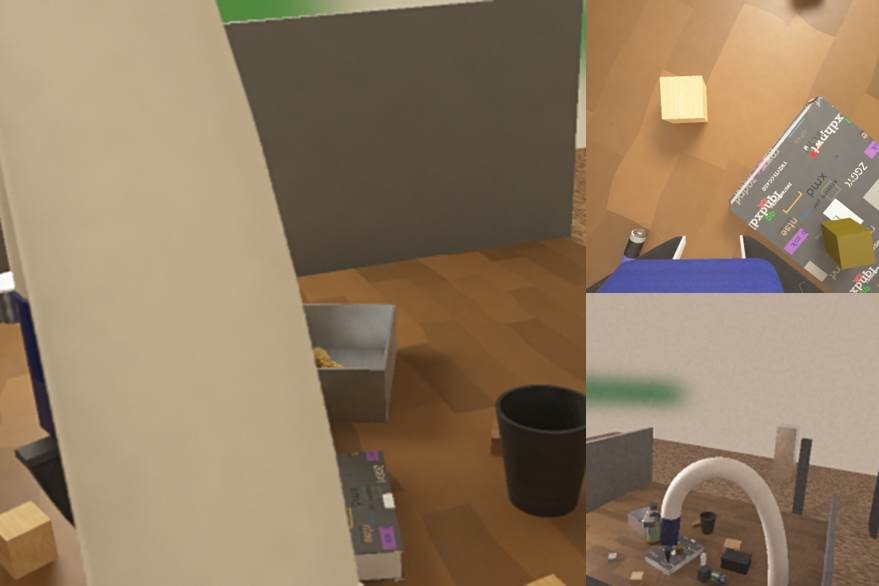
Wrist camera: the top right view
Q1. Does the battery near (634, 245) or the cube near (848, 242) sit farther from the camera?
A1. battery

Q2. Camera-to-spot at (844, 44) range (centimetres)?
A2. 19.7

Q3. Find the real distance, not the image one, between the battery near (634, 245) and the book near (858, 190). [centimetres]
A3. 20.9

Q4. i need the depth for the book near (858, 190)
[centimetres]
A4. 17.6

